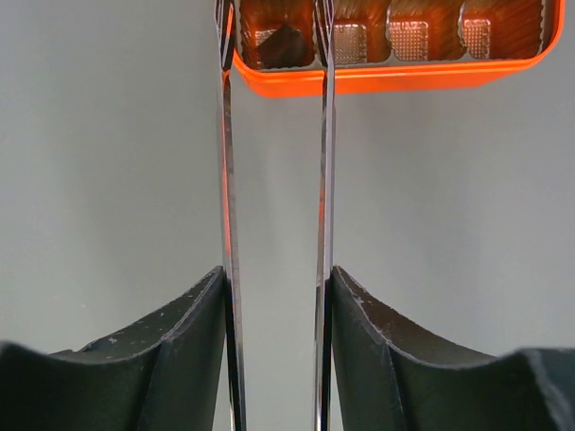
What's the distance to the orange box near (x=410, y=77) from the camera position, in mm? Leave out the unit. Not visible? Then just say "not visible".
221
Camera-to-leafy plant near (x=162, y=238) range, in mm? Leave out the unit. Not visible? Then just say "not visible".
not visible
